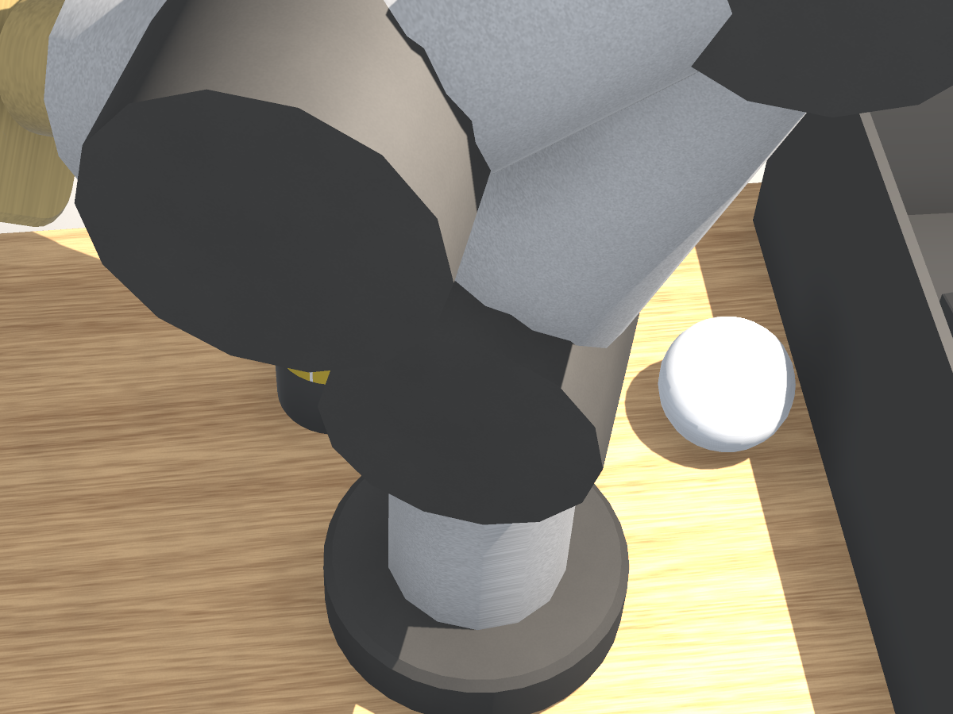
Query: What is the distance between the camera and the ball at (727,384) (mm)? Just the number.
Result: 828
Query: What distance is the surface at (403,161) from the camera at (mm)? Just the number.
Result: 441
Query: distance from camera to the surface at (652,579) (mm)? Just the number.
Result: 827
Query: Quick one: depth of the surface at (895,579) (mm)? Just the number.
Result: 776
Query: Report the depth value at the surface at (128,140). Answer in mm. Just the number.
Result: 452
Query: Seen from the camera, which is farther off, the surface at (366,133) or the surface at (626,280)?
Result: surface at (626,280)
